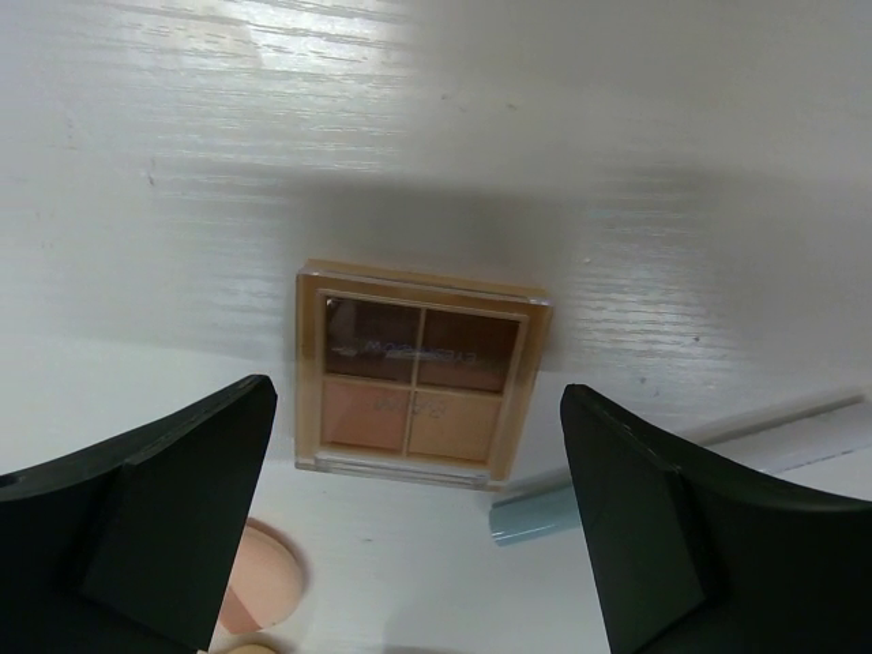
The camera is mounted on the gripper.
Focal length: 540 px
Question: Answer right or left: where is the peach puff near (258, 579) relative to the tan four-pan palette near (417, 374) in the photo?
Answer: Left

Question: How far should the peach puff near (258, 579) move left/right, up/down and forward/back, in the camera's frame, to reach where the pale blue pencil near (545, 511) is?
Answer: Right by 10.2 cm, then up by 3.1 cm, then back by 1.7 cm

Question: In the image, to move the peach puff near (258, 579) to the tan four-pan palette near (417, 374), is the direction down or up?
Answer: Up

